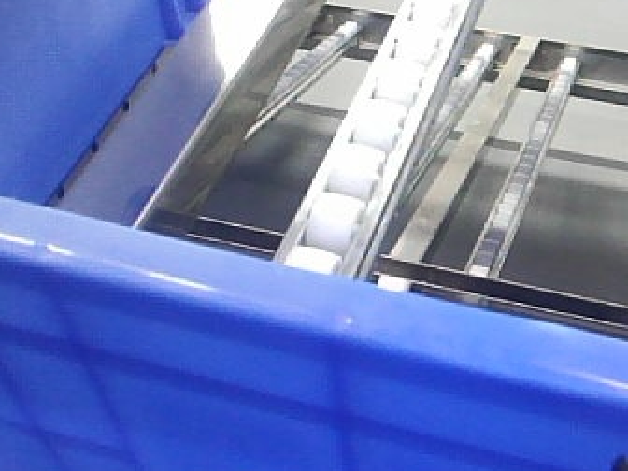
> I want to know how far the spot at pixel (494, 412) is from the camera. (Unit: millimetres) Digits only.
180
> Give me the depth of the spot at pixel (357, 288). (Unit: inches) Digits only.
7.4
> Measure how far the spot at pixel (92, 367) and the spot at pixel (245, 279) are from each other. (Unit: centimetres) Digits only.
5.6
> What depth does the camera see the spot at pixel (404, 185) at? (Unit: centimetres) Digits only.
43.1
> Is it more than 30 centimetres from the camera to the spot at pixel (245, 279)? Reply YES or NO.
NO
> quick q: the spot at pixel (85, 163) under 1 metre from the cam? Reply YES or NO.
YES
